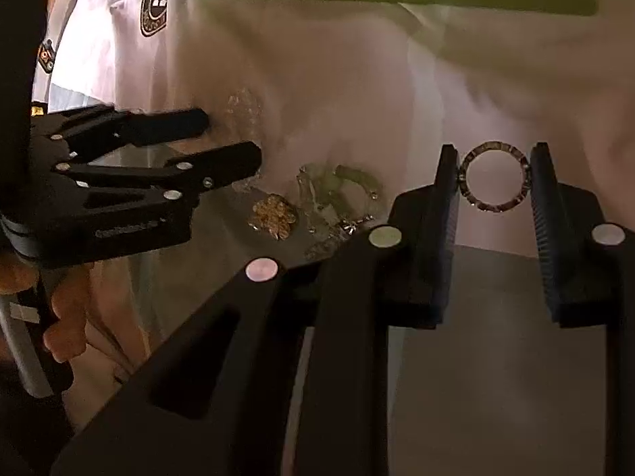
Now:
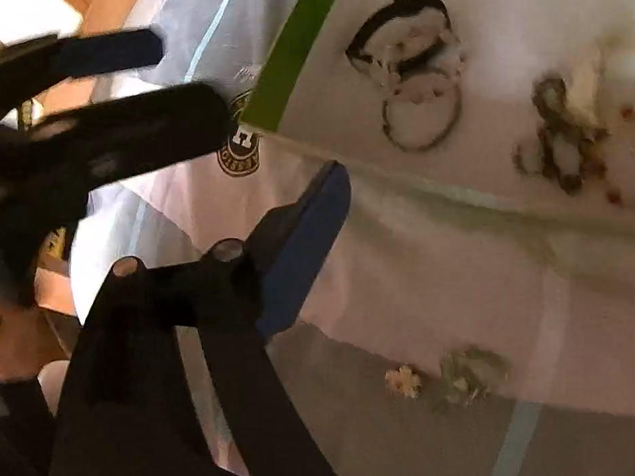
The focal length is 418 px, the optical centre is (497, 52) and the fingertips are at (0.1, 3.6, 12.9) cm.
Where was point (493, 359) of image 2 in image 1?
[362, 174]
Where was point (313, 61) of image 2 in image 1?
out of view
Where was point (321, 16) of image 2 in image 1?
out of view
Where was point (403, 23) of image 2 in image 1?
out of view
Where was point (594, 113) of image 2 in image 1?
out of view
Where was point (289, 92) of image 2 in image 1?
out of view
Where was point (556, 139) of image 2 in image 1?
out of view
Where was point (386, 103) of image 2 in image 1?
out of view
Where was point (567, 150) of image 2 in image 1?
out of view
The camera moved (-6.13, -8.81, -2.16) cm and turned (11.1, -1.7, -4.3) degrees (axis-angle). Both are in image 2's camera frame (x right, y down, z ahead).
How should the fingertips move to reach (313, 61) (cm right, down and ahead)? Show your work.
In image 1: out of view, so can't triangulate
Depth ≈ 29.0 cm
Right of the camera ≈ -13.7 cm
Down from the camera ≈ 0.6 cm
From the fingertips = (right, down, depth) - fingertips = (-13.7, 0.6, 29.0) - (0.1, 3.6, 12.9) = (-13.8, -3.0, 16.1) cm
Between the fingers? no
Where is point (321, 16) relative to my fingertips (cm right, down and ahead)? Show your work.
In image 1: out of view, so can't triangulate
Depth ≈ 29.4 cm
Right of the camera ≈ -13.2 cm
Down from the camera ≈ -2.7 cm
From the fingertips = (right, down, depth) - fingertips = (-13.2, -2.7, 29.4) - (0.1, 3.6, 12.9) = (-13.3, -6.3, 16.5) cm
Between the fingers? no
